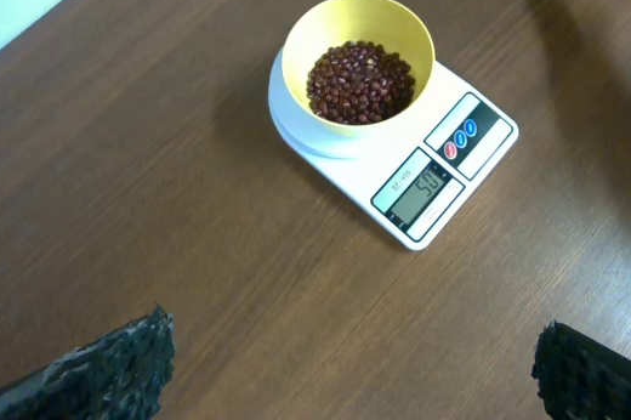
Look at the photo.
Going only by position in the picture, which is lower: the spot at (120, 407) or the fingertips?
The spot at (120, 407)
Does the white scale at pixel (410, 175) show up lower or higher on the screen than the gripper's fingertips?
Higher
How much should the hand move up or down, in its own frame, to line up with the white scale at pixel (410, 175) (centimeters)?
Down 5.9 centimeters
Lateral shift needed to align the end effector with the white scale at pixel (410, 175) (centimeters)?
Right 4.4 centimeters
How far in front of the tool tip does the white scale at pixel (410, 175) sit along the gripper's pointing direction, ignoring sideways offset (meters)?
0.252 meters
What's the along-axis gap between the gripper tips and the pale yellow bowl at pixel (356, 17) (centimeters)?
30.2 centimeters
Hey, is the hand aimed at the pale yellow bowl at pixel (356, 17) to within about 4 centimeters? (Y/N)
N
